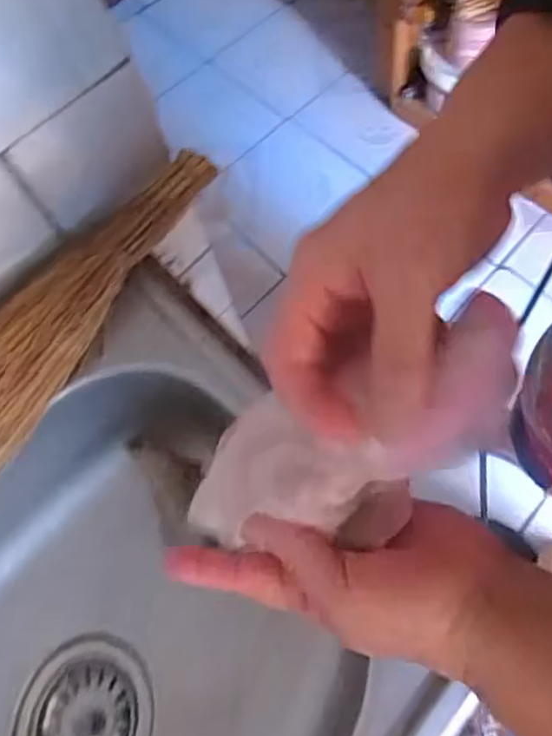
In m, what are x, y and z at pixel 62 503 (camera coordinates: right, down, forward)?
(-0.188, 0.103, 0.657)

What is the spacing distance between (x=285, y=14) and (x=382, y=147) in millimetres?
484

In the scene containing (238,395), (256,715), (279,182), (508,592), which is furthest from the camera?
(279,182)

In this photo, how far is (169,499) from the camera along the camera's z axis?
63.6cm

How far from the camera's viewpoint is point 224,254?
129.0 cm

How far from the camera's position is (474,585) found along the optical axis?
0.323 m

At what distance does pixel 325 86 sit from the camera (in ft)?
4.788

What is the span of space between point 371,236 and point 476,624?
175mm

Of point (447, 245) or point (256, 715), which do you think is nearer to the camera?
point (447, 245)

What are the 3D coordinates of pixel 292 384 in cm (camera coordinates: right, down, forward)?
(0.6, 0.1, 25.8)

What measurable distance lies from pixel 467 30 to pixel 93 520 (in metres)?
0.998

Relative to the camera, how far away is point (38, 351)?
0.520 m

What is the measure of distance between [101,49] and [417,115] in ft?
3.488

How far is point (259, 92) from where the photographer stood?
146.8 cm

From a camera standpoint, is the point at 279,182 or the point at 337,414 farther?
the point at 279,182

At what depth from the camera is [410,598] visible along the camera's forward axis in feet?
1.052

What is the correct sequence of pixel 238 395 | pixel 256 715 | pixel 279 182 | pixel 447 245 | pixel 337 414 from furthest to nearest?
pixel 279 182 > pixel 256 715 > pixel 238 395 > pixel 337 414 > pixel 447 245

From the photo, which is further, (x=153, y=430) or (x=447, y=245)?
(x=153, y=430)

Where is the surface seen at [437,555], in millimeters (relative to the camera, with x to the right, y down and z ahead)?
(74, 76, 338)

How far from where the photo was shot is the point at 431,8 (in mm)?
1097

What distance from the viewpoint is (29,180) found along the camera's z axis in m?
0.481

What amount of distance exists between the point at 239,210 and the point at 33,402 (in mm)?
860

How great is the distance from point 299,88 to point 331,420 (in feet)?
4.551
